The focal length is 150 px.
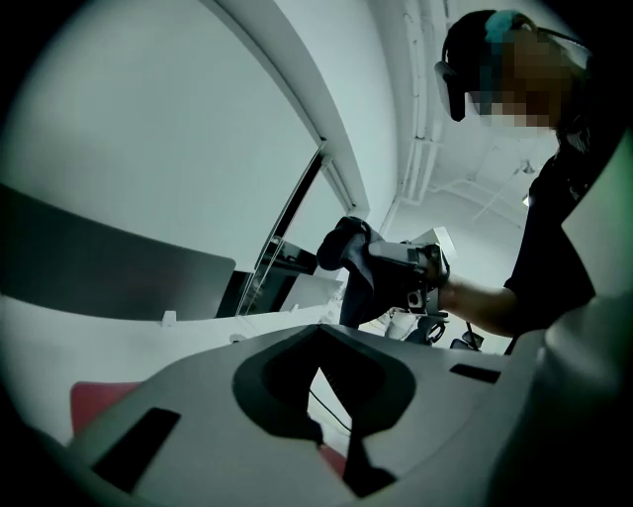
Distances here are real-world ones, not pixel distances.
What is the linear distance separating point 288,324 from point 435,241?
729 millimetres

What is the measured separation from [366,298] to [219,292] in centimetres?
45.0

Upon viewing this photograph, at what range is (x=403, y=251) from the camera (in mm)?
188

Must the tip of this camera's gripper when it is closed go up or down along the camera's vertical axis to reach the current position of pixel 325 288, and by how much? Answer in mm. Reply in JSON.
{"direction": "down", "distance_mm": 225}

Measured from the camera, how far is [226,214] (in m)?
0.52

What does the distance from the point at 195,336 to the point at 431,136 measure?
2.64 m

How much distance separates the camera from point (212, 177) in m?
0.41

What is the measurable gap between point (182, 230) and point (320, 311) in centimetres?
103.9

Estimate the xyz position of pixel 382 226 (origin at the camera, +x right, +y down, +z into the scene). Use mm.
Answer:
(1108, -458, 2356)

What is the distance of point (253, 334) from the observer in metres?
0.52

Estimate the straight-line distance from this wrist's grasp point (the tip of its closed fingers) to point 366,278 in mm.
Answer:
87

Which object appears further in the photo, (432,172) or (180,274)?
(432,172)

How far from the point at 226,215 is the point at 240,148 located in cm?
26.0

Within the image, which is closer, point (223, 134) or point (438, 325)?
point (223, 134)

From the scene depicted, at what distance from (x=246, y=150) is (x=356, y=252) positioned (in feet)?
1.88

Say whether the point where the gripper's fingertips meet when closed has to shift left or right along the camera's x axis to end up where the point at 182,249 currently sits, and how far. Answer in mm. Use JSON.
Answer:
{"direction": "left", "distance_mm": 329}

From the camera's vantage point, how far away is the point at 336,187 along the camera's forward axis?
117.5cm

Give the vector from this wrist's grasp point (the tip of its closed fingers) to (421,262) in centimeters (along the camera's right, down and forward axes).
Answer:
(14.9, -4.0, 8.5)

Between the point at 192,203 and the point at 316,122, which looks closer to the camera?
the point at 192,203

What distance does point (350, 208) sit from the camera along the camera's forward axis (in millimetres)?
1537

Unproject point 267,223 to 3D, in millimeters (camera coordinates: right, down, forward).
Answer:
(-240, -151, 715)

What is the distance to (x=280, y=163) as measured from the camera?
0.62 metres

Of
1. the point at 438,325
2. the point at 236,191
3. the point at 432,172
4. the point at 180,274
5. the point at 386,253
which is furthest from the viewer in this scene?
the point at 432,172

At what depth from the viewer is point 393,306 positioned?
20.2 cm

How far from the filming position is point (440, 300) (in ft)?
0.63

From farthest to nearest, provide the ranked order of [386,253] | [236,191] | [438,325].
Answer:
[438,325]
[236,191]
[386,253]

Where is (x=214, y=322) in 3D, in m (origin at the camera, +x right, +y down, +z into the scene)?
(-0.366, 0.247, 0.450)
